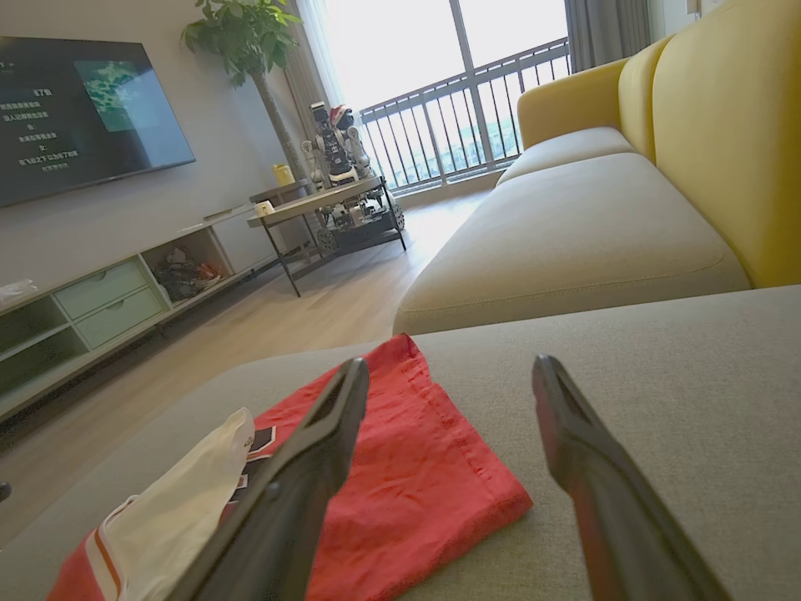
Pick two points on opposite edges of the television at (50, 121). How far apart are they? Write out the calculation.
Physical span ≈ 75.9 cm
Edge pixels: (31, 39), (67, 190)
Span in pixels = √((67 − 31)² + (190 − 39)²) = 155 px
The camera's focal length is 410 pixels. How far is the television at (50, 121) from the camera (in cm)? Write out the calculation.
Distance = focal length × physical span ÷ span in pixels = 410 × 75.9 ÷ 155 = 200.8 cm
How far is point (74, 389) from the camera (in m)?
2.02
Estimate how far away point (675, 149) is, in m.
1.02
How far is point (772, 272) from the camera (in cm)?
53.9
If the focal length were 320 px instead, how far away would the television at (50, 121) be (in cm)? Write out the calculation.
Distance = focal length × physical span ÷ span in pixels = 320 × 75.9 ÷ 155 = 156.7 cm
